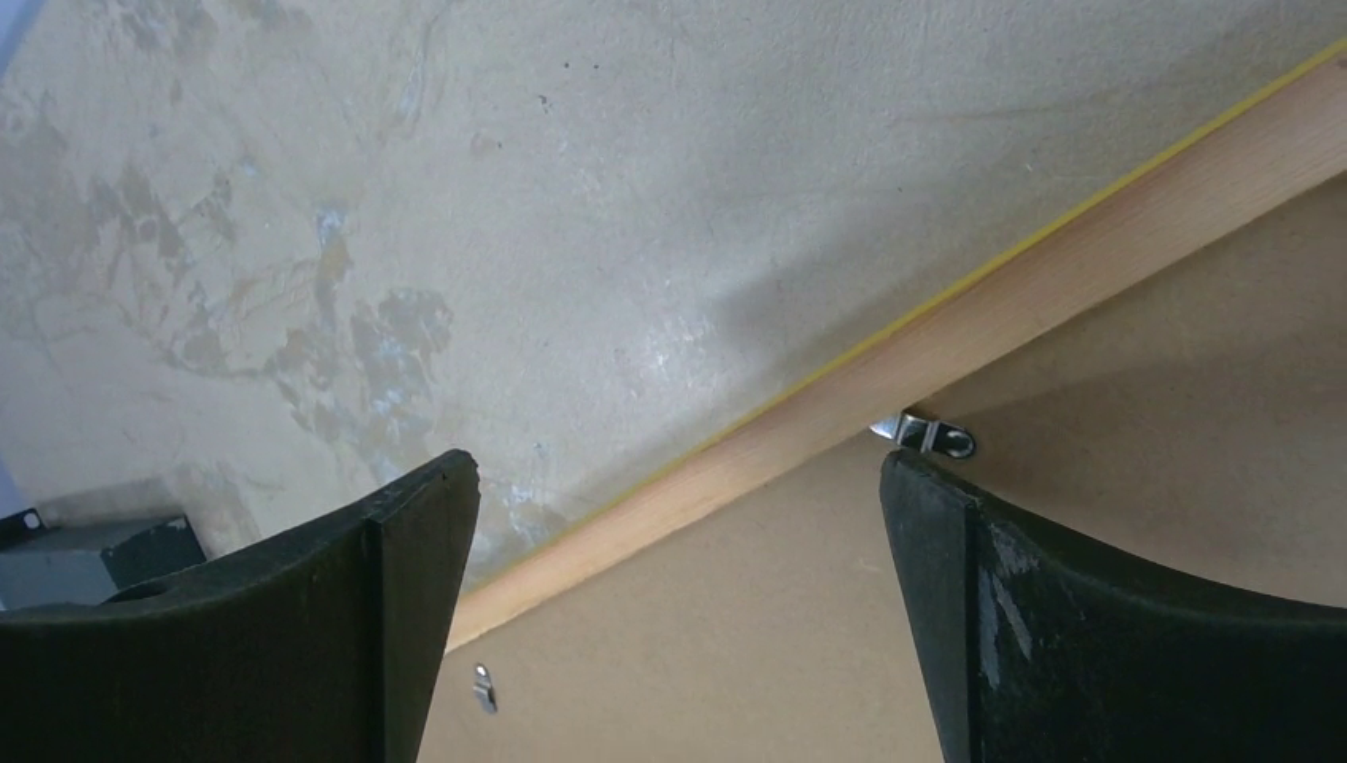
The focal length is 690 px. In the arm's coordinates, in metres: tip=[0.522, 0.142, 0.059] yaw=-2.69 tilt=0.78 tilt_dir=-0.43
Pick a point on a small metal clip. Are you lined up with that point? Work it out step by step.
Small metal clip: pixel (918, 433)
Going straight down, the gripper lands at: (757, 411)
Error right in the picture ≈ 0.042 m
Error up in the picture ≈ 0.003 m
Picture right, in the arm's axes = (cos(yaw), sin(yaw)) = (cos(-2.69), sin(-2.69)) = (-0.900, -0.436)
Picture up, in the arm's axes = (-sin(yaw), cos(yaw)) = (0.436, -0.900)
Move = error right · picture right + error up · picture up = 0.042 · (-0.900, -0.436) + 0.003 · (0.436, -0.900) = (-0.036, -0.021) m
Goal = tip + move = (0.522, 0.142) + (-0.036, -0.021) = (0.486, 0.121) m
Length of the move = √((-0.036)² + (-0.021)²) = 0.042 m
Lined up (within 0.02 m)? 0.042 ≥ 0.02, so no
